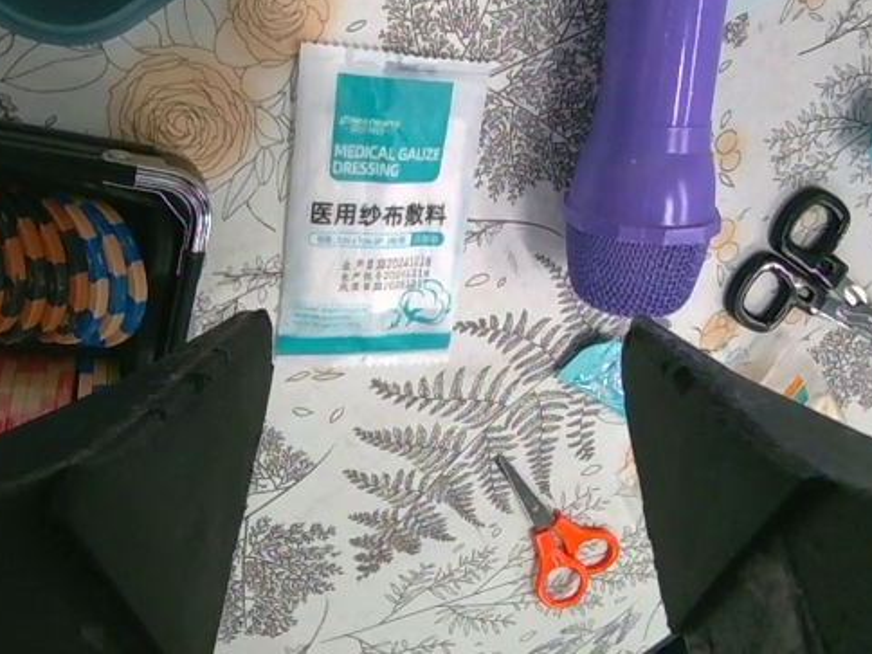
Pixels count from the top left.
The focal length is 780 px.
The scene depth at the gauze sachet is 9.1 inches.
The gauze sachet has a width of 2.3 inches.
The scene depth at the purple plastic torch-shaped cylinder is 9.0 inches.
The vector from the gauze sachet located at (x=388, y=105) to the purple plastic torch-shaped cylinder located at (x=642, y=217) has a length of 3.2 inches.
